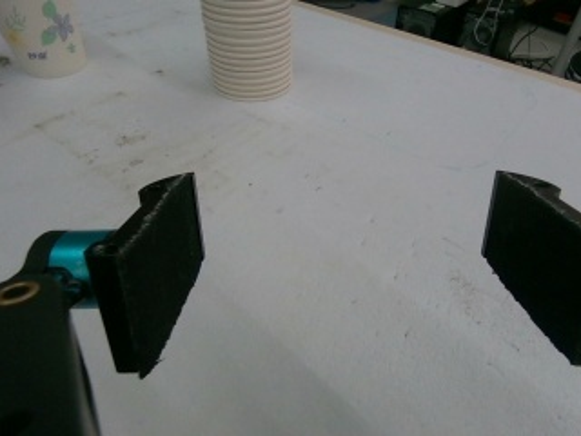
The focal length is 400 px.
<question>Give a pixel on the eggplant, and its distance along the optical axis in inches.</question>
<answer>no eggplant in this image</answer>
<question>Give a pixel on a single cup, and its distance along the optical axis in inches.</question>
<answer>(39,33), 13.3 in</answer>
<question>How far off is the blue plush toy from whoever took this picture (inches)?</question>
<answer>not in the image</answer>
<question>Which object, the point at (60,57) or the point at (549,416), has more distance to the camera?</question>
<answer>the point at (60,57)</answer>
